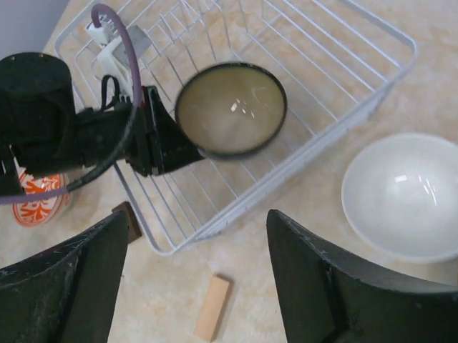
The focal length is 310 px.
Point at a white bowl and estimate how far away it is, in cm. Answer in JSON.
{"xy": [418, 193], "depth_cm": 32.3}
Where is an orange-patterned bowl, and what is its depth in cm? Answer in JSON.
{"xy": [35, 212], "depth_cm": 52.5}
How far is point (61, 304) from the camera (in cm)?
7.8
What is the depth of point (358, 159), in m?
0.304
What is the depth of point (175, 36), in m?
0.539
